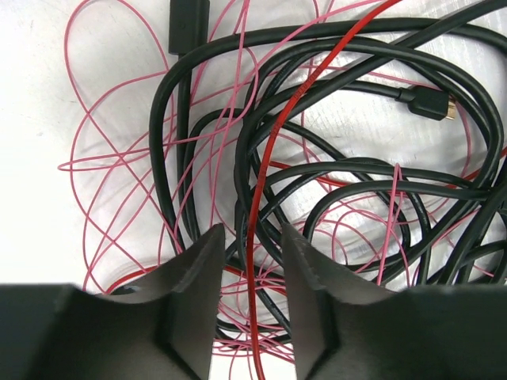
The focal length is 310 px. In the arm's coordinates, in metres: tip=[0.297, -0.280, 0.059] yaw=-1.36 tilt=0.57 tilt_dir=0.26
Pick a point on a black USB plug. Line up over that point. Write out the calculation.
Black USB plug: pixel (426, 102)
Spot straight below the gripper: (253, 219)
Offset right in the picture ≈ 0.091 m
Offset up in the picture ≈ 0.058 m
Picture right, in the arm's axes = (cos(yaw), sin(yaw)) = (cos(-1.36), sin(-1.36)) = (0.209, -0.978)
Picture up, in the arm's axes = (-sin(yaw), cos(yaw)) = (0.978, 0.209)
Move = offset right × picture right + offset up × picture up = 0.091 × (0.209, -0.978) + 0.058 × (0.978, 0.209) = (0.076, -0.077) m
Goal = tip + move = (0.297, -0.280) + (0.076, -0.077) = (0.373, -0.357) m
Length of the move = √(0.076² + (-0.077)²) = 0.108 m
Lined up before the move (within 0.02 m)? 0.108 ≥ 0.02, so no
